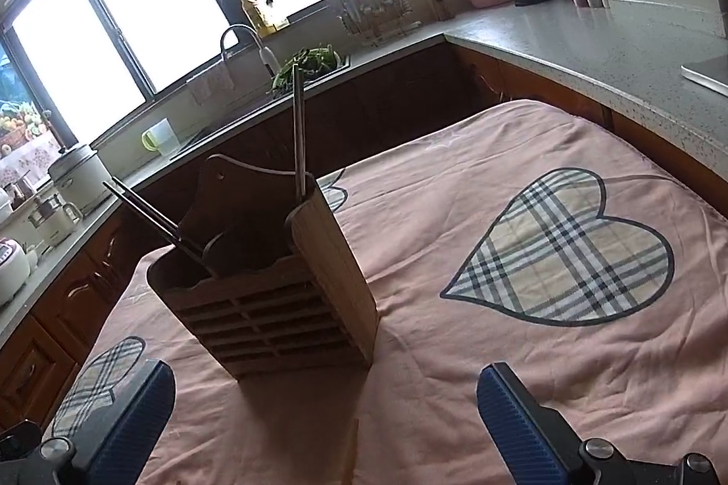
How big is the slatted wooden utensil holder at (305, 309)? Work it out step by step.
Physical size ≈ 18.4 cm
Edges: (201, 170), (300, 367)
Size in the image = √((300 − 201)² + (367 − 170)²) = 220 px
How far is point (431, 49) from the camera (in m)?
1.199
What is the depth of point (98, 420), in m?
0.080
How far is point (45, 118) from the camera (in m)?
2.043
